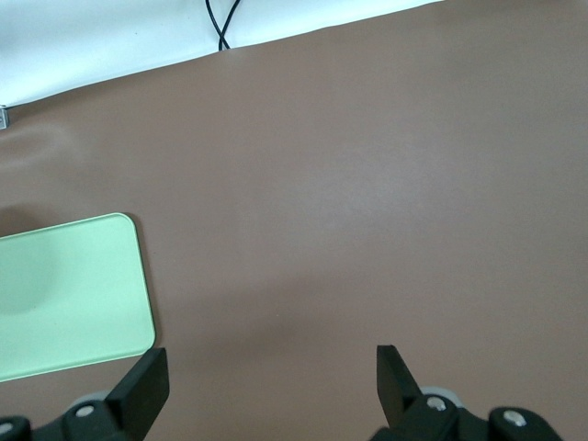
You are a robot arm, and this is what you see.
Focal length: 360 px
Seen from the camera, the tray at column 65, row 294 lies at a depth of sixty-seven centimetres.
The z-distance from the camera to pixel column 556, row 403 is sixty-one centimetres.
Pixel column 311, row 50 lies at roughly sixty-five centimetres from the camera.
The distance from the camera to pixel column 98, row 231 is sixty-seven centimetres.
Relative to the camera, pixel column 402, row 86 sits at a depth of sixty-four centimetres.
Relative to the camera, pixel column 200, row 332 sits at a depth of sixty-five centimetres.
